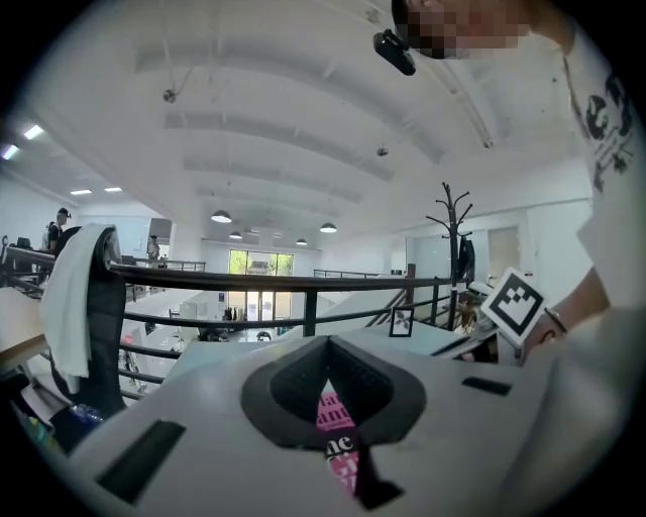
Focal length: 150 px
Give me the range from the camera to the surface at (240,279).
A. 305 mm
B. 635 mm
B
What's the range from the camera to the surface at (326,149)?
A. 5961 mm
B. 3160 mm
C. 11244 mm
B
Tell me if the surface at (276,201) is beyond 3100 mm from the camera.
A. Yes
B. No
A
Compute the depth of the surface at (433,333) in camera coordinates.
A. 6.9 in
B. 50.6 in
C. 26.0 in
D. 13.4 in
C
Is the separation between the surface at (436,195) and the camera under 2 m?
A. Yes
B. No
B
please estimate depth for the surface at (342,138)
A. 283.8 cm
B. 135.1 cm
A
